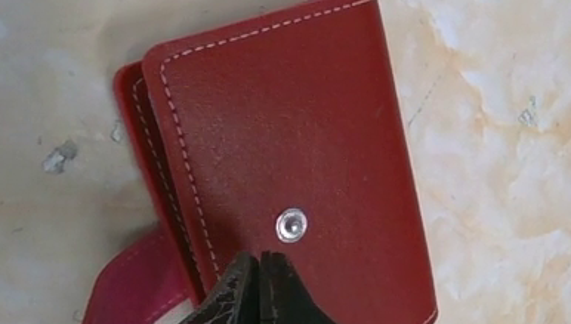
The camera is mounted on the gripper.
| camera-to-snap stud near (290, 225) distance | 0.160 meters |
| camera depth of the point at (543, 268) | 0.261 meters |
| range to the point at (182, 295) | 0.166 meters |
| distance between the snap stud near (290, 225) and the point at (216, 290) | 0.047 meters |
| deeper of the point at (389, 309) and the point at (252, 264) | the point at (389, 309) |
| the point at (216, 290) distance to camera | 0.115 meters |
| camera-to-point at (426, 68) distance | 0.211 meters |
